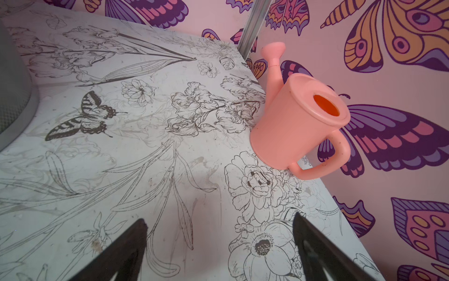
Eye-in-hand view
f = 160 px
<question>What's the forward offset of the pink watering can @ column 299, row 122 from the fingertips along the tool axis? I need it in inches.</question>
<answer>about 5.1in</answer>
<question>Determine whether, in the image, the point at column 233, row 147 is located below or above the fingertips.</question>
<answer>above</answer>
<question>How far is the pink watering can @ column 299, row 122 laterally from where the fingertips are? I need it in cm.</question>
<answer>right by 10.0cm</answer>
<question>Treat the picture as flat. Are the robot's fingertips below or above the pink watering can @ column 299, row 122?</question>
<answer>below</answer>
